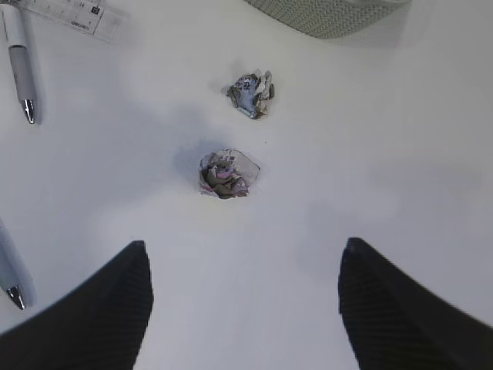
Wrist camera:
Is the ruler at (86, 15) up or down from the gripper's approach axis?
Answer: For pointing at the ruler at (86, 15), the required vertical shift in the end effector's frame is up.
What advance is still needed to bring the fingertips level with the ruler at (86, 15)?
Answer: For the fingertips to be even with the ruler at (86, 15), the arm must advance 222 mm.
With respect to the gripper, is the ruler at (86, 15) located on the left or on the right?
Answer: The ruler at (86, 15) lies to the gripper's left.
